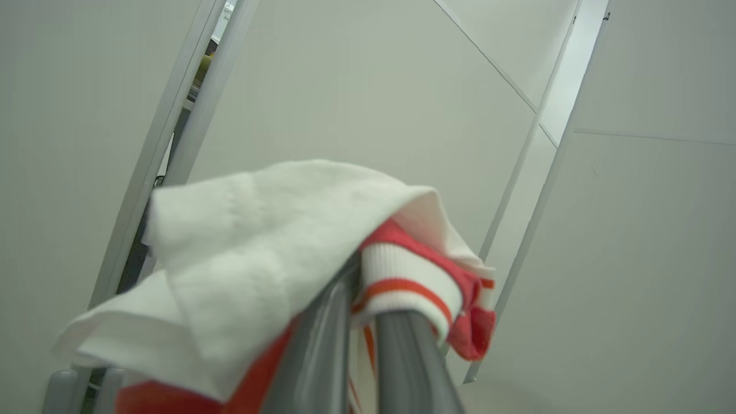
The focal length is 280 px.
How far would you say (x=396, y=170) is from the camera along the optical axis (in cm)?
75.6

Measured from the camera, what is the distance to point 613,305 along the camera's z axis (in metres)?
0.712

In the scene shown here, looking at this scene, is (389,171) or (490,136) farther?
(490,136)

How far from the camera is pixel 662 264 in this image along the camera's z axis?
0.658 meters

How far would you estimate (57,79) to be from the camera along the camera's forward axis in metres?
0.366

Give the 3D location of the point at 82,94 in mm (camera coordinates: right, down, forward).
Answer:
(-409, -160, 386)

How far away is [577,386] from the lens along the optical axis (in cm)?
72.4

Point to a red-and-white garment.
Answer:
[230, 241]

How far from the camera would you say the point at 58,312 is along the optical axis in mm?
428

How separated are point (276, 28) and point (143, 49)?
21.8 centimetres

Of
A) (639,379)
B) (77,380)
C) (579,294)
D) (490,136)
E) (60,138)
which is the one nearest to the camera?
(60,138)

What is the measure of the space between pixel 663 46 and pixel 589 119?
248 millimetres

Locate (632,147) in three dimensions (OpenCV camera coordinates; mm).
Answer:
(750, -160, 755)

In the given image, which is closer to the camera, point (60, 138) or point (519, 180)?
point (60, 138)

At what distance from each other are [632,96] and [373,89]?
770 mm

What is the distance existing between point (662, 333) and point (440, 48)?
888 mm

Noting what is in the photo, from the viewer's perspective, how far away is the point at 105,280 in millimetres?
459

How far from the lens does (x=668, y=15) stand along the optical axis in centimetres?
71.3
